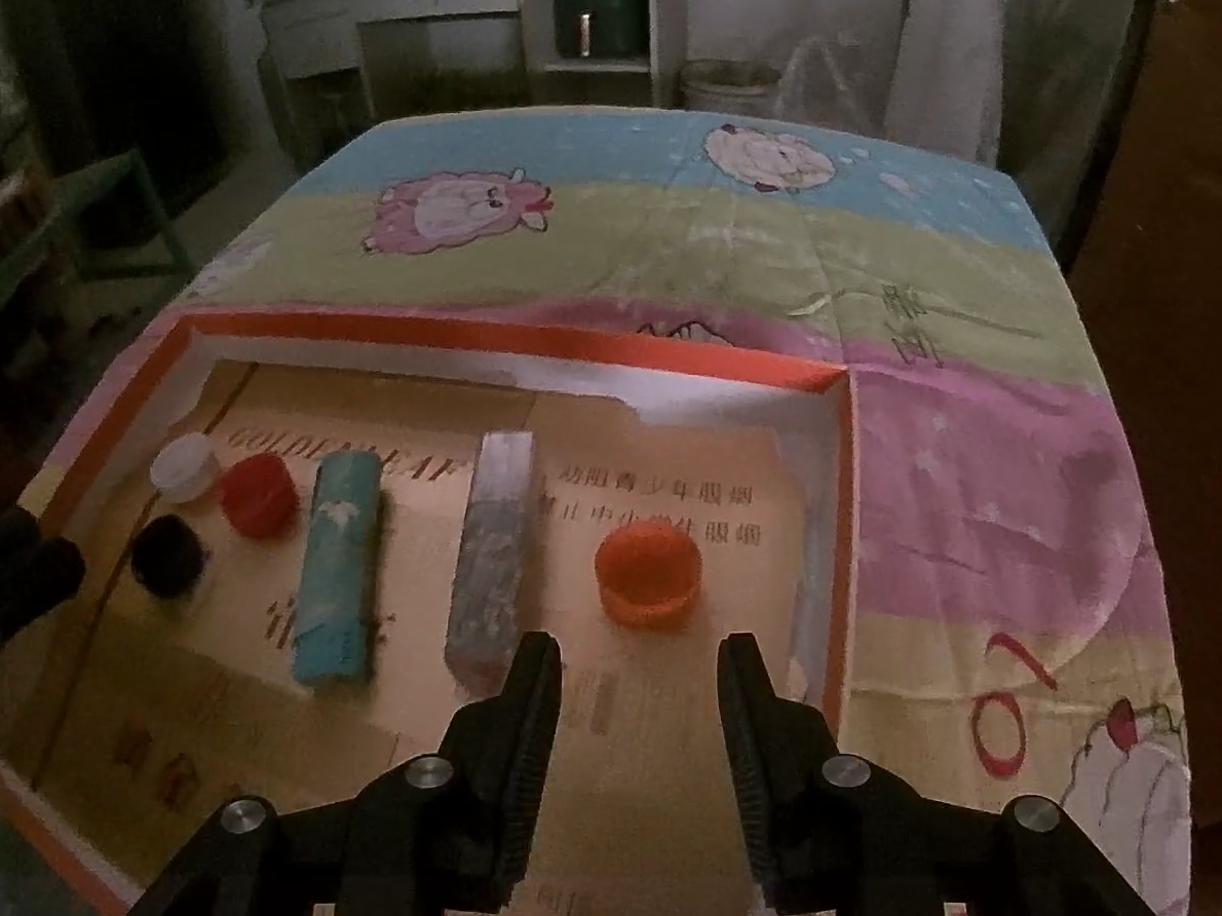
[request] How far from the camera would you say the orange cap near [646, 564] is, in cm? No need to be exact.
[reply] 18 centimetres.
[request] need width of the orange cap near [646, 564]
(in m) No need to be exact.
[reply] 0.03 metres.
